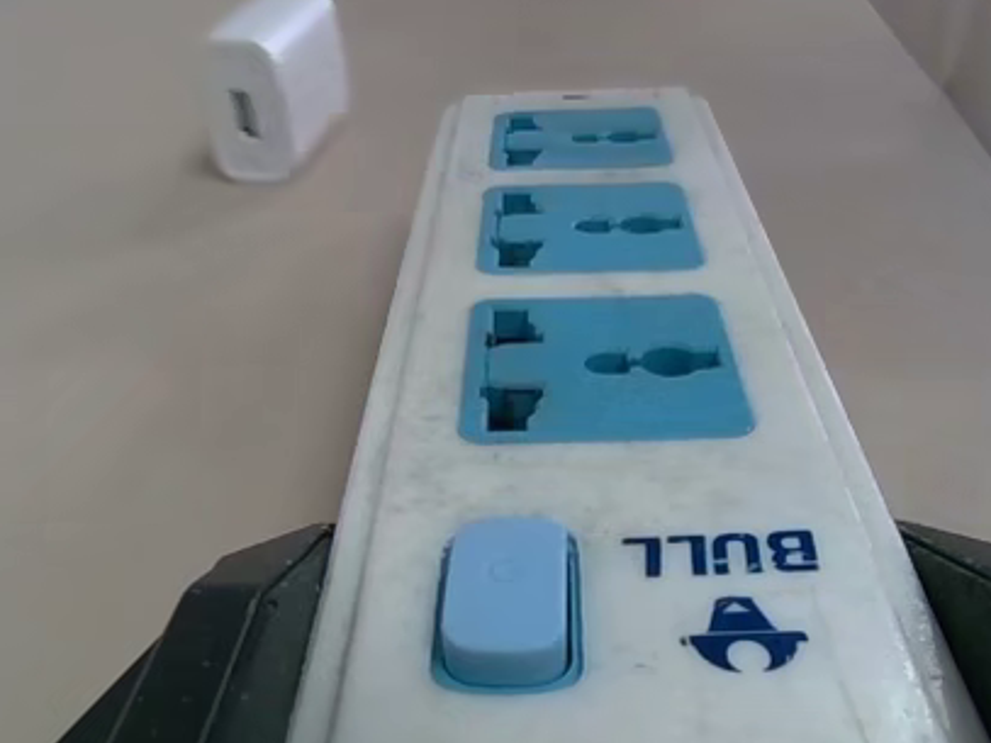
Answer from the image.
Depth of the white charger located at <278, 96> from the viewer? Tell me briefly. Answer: I'd say 22.1 cm.
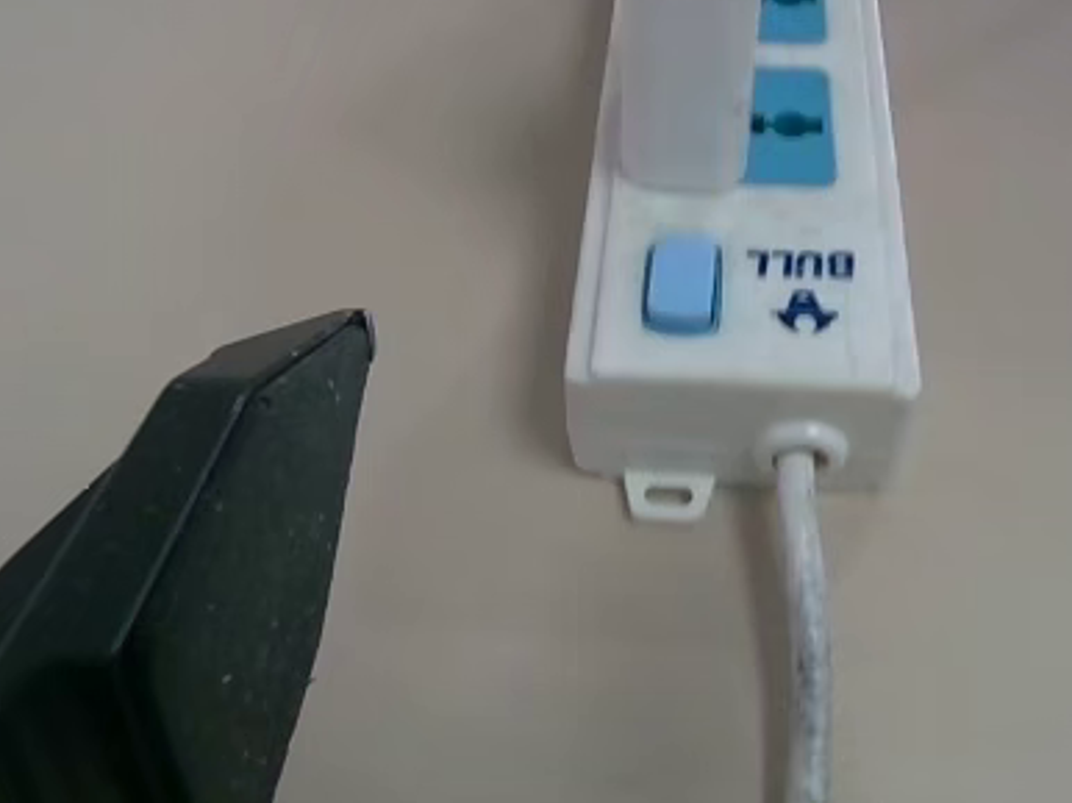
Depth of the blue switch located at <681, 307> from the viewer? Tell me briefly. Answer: I'd say 17.5 cm.
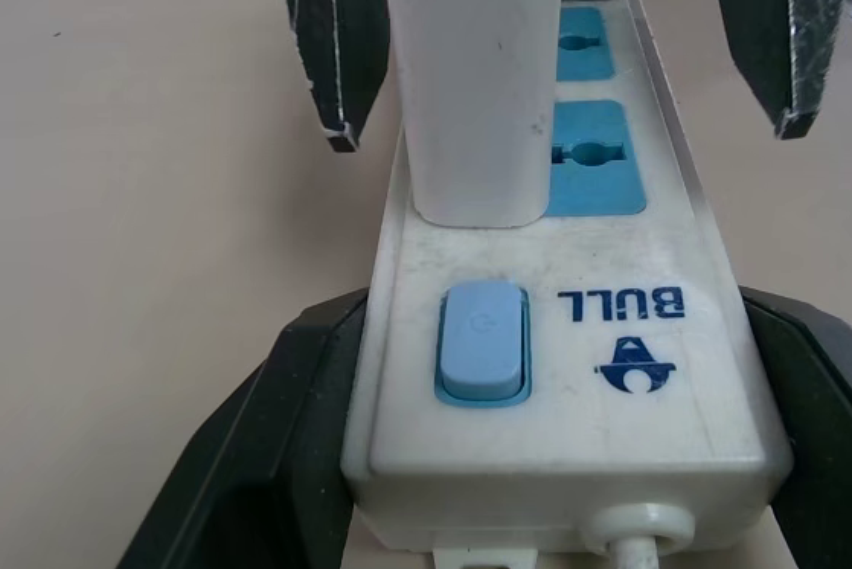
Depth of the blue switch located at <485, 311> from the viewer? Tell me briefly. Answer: I'd say 8.6 cm.
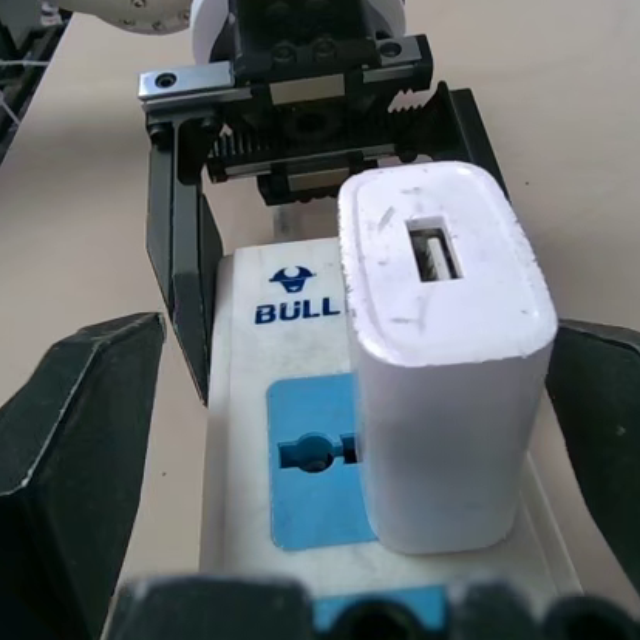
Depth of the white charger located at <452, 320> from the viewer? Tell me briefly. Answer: I'd say 7.6 cm.
